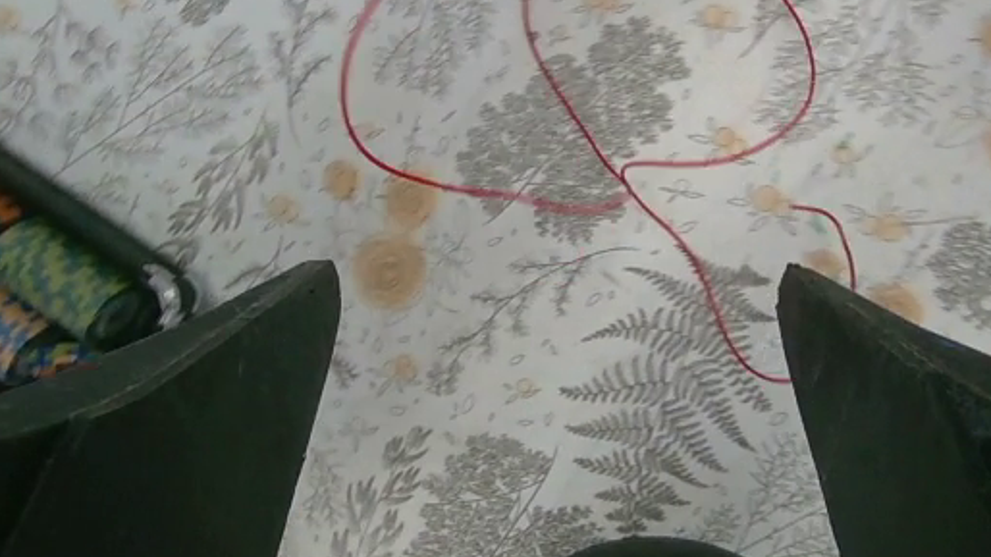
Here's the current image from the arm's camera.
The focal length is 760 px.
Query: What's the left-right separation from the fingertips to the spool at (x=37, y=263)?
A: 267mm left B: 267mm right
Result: A: 267mm left
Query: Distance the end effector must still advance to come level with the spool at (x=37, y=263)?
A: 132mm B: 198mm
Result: A: 132mm
